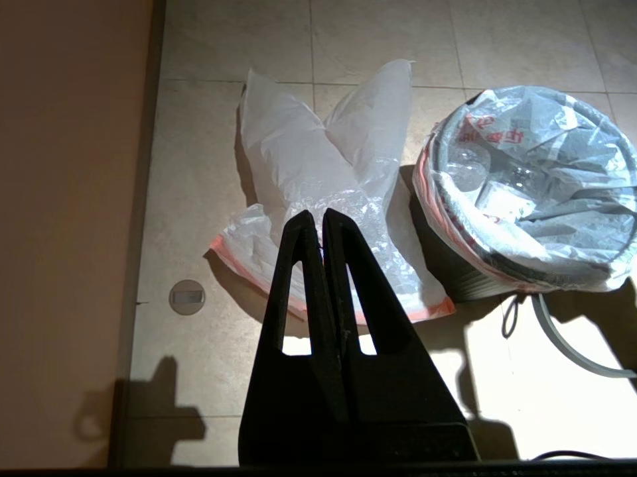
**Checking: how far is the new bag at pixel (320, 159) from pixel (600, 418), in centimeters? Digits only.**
60

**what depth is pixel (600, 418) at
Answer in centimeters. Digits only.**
72

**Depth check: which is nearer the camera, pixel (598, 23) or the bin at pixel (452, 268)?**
bin at pixel (452, 268)

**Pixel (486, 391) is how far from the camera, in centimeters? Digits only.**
72

